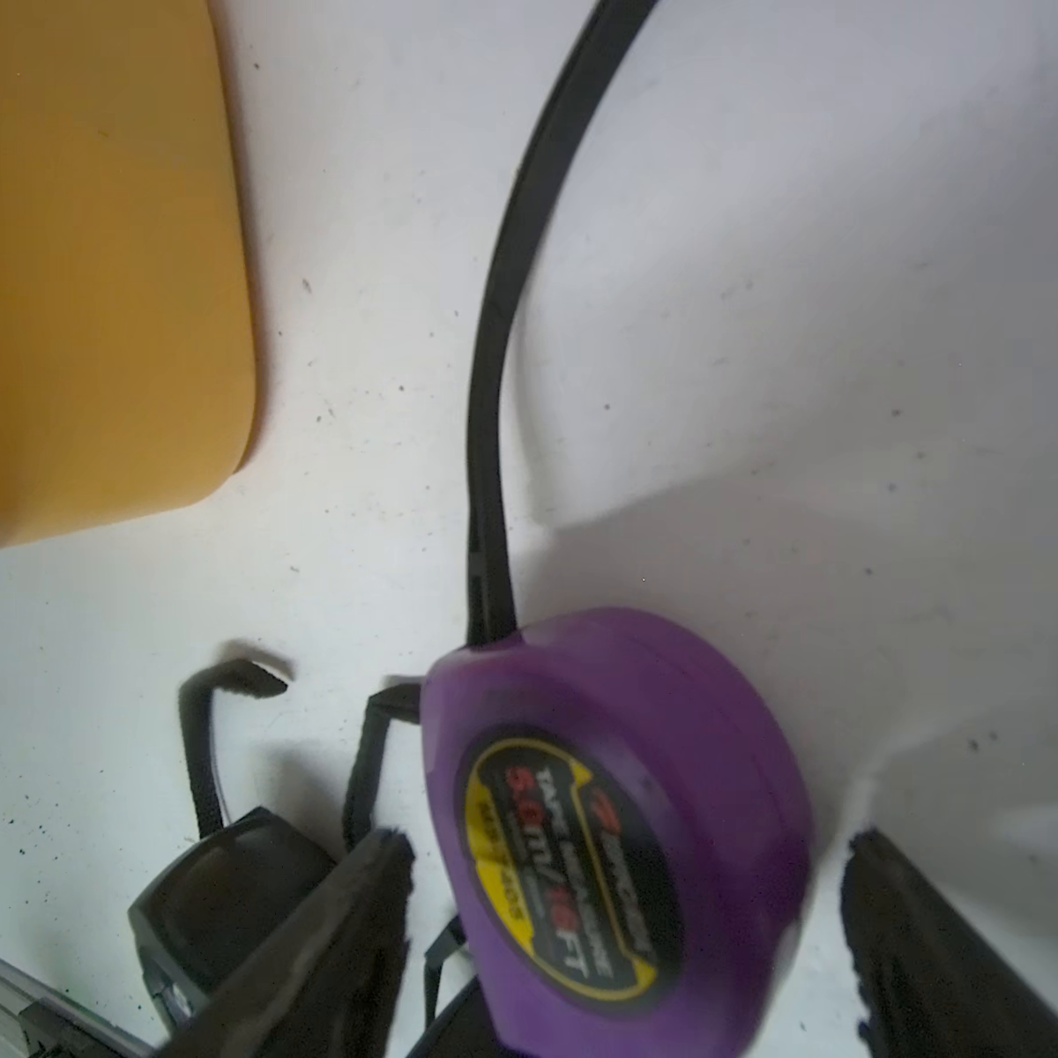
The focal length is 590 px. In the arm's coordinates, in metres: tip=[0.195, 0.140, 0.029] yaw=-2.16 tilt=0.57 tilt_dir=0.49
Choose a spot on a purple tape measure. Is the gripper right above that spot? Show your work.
Purple tape measure: at (587, 725)
Where the gripper would land: (618, 864)
Gap right in the image ~ -0.001 m
Gap up in the image ~ 0.026 m
Image right, in the arm's axes = (cos(yaw), sin(yaw)) = (cos(-2.16), sin(-2.16)) = (-0.556, -0.831)
Image up, in the arm's axes = (-sin(yaw), cos(yaw)) = (0.831, -0.556)
Move = gap right * image right + gap up * image up = -0.001 * (-0.556, -0.831) + 0.026 * (0.831, -0.556) = (0.022, -0.014) m
Target = tip + move = (0.195, 0.140) + (0.022, -0.014) = (0.217, 0.126) m
Length of the move = sqrt(0.022**2 + (-0.014)**2) = 0.026 m
Lined up (within 0.02 m)? 0.026 >= 0.02, so no
